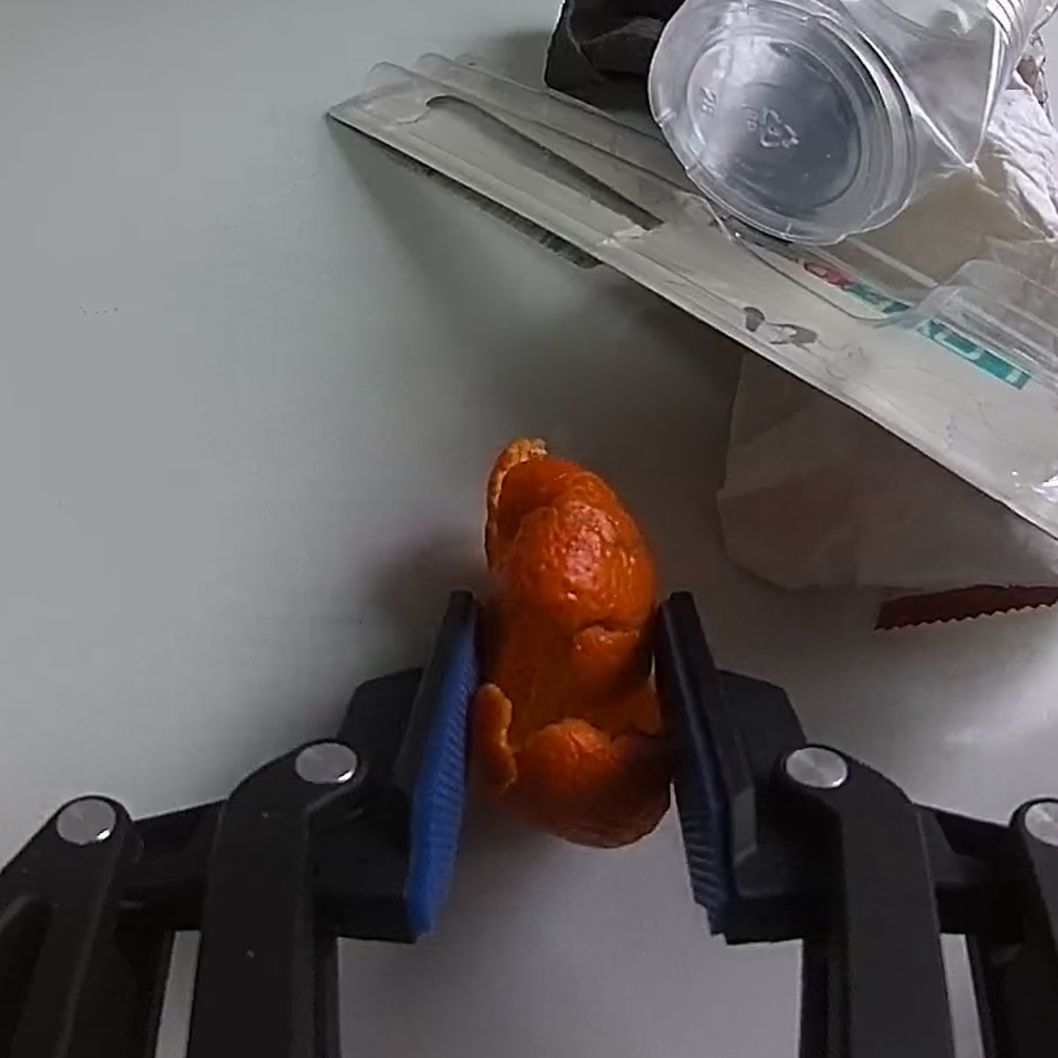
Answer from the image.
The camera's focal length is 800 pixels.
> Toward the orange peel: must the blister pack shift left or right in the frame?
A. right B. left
B. left
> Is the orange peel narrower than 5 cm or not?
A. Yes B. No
A. Yes
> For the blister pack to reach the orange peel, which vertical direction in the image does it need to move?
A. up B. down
B. down
